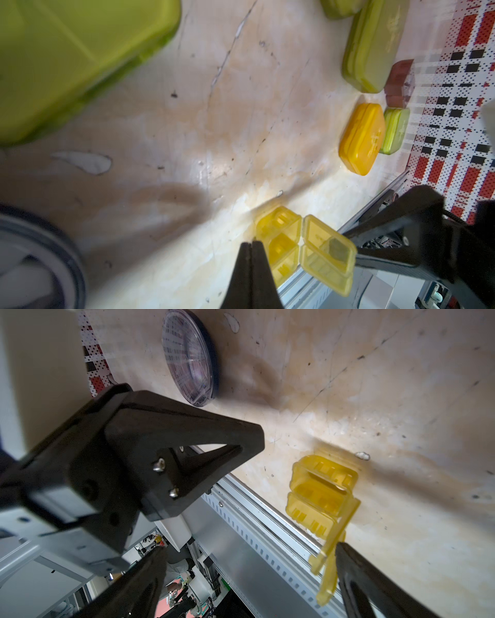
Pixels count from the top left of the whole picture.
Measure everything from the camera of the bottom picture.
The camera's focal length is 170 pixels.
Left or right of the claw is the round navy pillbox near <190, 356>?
It's left for the round navy pillbox near <190, 356>.
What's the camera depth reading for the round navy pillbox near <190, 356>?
The round navy pillbox near <190, 356> sits about 6 inches away.
